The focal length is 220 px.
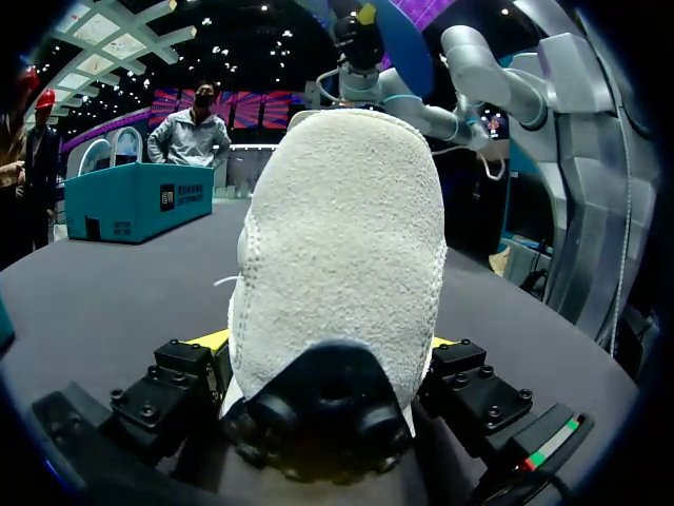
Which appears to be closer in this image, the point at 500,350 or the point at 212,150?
the point at 500,350

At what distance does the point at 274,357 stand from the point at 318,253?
0.03 m

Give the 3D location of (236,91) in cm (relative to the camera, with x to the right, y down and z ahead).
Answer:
(-237.5, -411.3, 422.9)

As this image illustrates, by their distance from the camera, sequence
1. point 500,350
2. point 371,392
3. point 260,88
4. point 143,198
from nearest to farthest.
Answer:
point 371,392 → point 500,350 → point 143,198 → point 260,88

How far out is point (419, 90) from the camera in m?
0.26

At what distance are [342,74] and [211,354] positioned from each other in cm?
54.9

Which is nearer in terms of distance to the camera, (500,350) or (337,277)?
(337,277)

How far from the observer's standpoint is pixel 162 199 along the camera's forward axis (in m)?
0.34

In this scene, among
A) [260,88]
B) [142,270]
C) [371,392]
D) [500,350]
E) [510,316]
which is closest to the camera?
[371,392]

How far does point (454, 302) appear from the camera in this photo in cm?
21.6

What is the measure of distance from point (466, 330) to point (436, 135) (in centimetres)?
52.6

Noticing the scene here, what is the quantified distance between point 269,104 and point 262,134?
845mm

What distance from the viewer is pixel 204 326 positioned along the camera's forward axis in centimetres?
14.3

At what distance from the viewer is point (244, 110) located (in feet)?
14.76

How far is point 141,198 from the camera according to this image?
0.27 metres

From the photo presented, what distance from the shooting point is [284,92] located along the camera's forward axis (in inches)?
182.30

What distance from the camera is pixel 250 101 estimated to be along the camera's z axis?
445.4 centimetres

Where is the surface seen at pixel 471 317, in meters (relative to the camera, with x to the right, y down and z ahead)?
(0.142, 0.065, 0.183)

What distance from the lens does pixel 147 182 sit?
0.933ft

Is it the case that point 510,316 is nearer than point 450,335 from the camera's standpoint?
No

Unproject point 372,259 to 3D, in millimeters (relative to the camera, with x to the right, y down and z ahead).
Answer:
(10, 2, 53)

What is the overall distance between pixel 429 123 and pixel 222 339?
590mm

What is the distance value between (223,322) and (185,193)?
429mm
